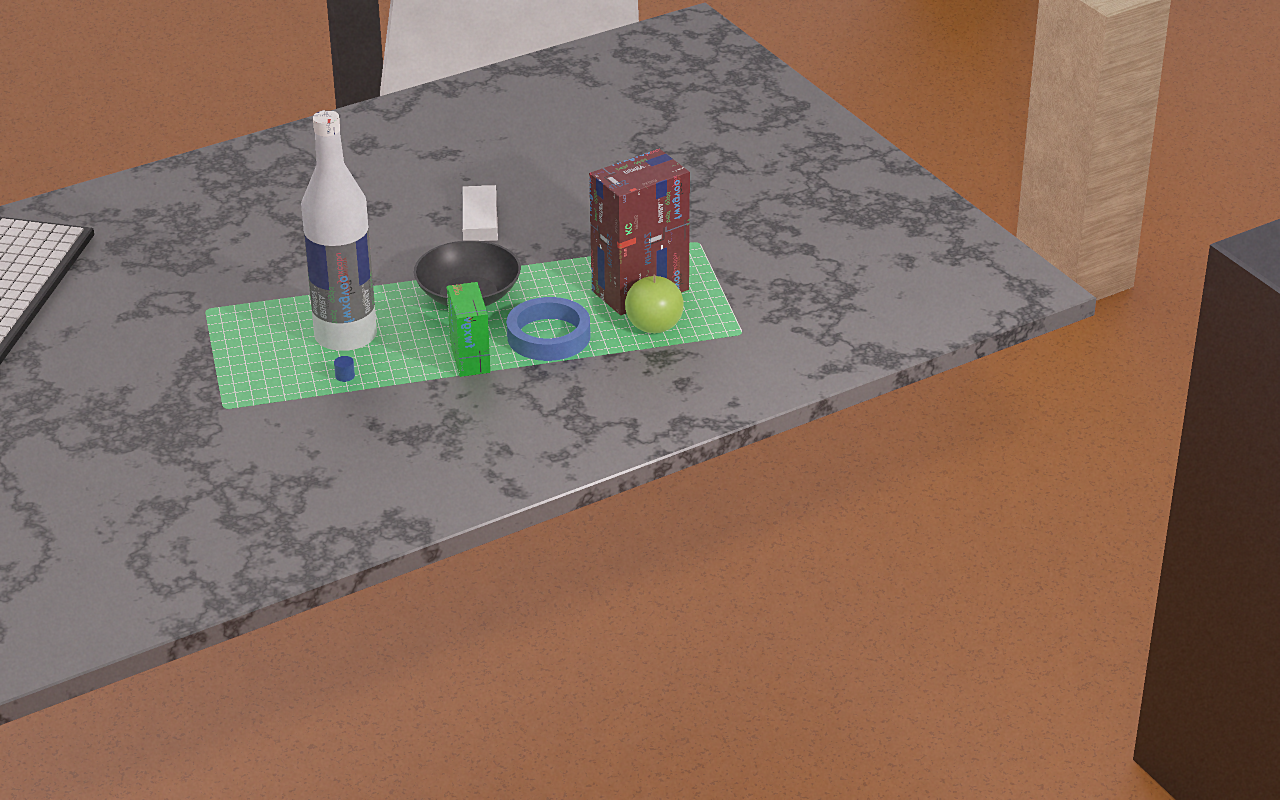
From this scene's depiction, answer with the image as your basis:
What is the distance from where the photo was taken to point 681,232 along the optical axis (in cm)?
312.1

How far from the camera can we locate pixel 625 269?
10.167ft

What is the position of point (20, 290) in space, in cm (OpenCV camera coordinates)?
(-76.4, -13.5, 316.0)

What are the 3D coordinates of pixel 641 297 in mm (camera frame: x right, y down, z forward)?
(2, -123, 3066)

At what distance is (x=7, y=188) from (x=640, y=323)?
2.234 meters

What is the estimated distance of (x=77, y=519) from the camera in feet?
9.266

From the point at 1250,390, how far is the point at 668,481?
1.254 metres

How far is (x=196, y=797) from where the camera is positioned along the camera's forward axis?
3.609 m

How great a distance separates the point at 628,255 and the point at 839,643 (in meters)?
0.992

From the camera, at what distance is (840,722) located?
3.722m

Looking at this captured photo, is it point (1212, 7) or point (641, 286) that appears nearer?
point (641, 286)

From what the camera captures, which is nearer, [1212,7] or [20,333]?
[20,333]

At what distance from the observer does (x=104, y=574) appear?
2.749 metres

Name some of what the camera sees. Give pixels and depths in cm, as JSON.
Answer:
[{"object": "bottle", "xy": [337, 246], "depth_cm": 299.1}, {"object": "cap", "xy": [344, 368], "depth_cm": 301.6}]

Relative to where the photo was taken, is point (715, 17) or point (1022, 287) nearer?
point (1022, 287)

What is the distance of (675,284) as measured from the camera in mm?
3095

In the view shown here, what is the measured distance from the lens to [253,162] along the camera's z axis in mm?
3432

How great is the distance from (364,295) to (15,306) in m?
0.443
